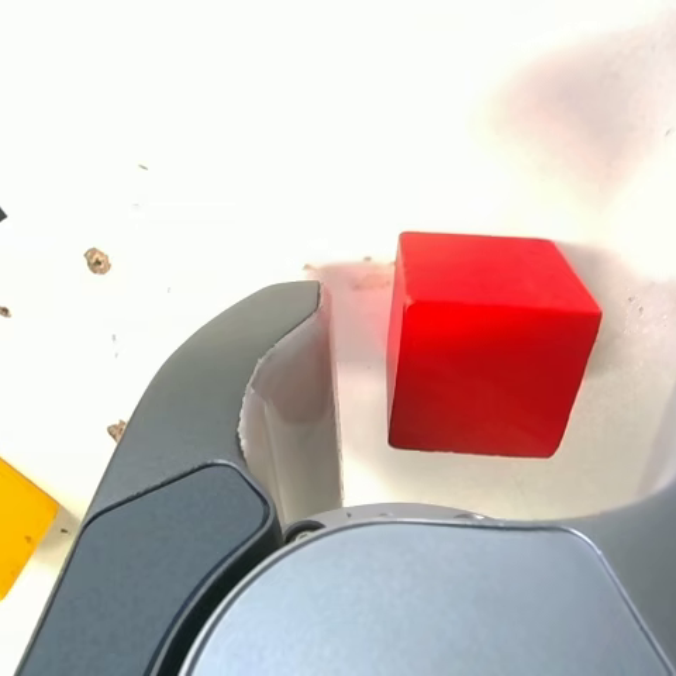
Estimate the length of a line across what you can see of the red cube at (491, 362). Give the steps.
Actual span ≈ 5.3 cm
Endpoints: (485, 454), (501, 236)
Span in the image = √((501 − 485)² + (454 − 236)²) = 219 px
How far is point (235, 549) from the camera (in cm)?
6.4
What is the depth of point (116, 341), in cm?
17.0
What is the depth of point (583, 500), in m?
0.189
